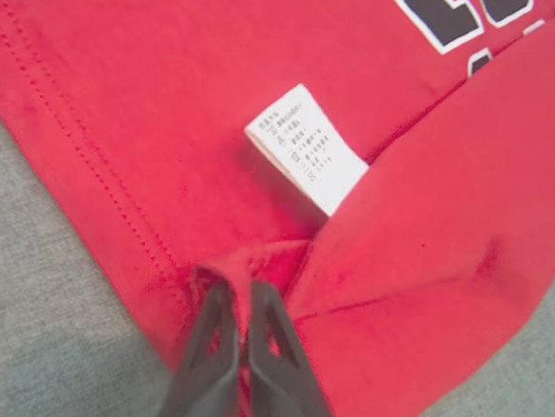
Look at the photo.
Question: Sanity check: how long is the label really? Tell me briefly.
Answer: Roughly 3.3 cm.

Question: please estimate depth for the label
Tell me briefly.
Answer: 13.1 cm, roughly.

